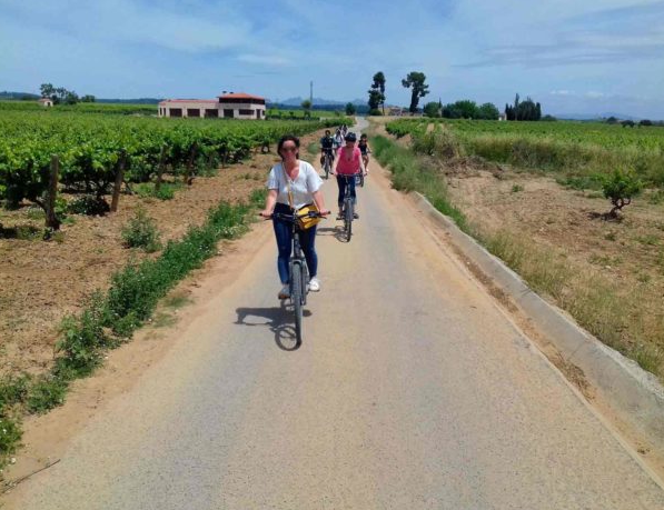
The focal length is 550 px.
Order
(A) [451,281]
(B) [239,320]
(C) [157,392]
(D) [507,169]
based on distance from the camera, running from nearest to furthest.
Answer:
(C) [157,392]
(B) [239,320]
(A) [451,281]
(D) [507,169]

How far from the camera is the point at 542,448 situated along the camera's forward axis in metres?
3.99

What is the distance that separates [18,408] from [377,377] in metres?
2.90

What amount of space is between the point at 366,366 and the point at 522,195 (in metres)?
14.5

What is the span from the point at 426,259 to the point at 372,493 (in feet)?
20.9

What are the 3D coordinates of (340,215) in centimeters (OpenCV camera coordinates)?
(19, -86, 1189)

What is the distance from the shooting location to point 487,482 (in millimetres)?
3585

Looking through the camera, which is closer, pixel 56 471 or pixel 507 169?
pixel 56 471

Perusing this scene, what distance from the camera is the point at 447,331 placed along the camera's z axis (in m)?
6.20

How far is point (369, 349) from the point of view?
561 centimetres

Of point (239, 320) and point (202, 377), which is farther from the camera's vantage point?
point (239, 320)

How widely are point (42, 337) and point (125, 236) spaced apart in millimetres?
3992

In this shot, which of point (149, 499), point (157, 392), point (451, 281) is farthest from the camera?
point (451, 281)

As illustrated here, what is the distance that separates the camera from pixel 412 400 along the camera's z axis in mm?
4595

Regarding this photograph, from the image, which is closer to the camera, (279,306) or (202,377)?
(202,377)

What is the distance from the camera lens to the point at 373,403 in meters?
4.52

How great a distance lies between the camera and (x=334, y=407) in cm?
444

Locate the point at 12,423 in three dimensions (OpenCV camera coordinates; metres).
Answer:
(-2.23, 1.18, 3.87)

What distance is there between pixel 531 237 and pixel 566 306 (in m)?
5.61

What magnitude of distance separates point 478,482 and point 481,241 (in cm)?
727

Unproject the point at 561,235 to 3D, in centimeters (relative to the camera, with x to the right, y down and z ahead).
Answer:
(514, -45, 1240)

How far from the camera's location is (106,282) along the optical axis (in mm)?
7089

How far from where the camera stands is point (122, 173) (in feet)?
41.2
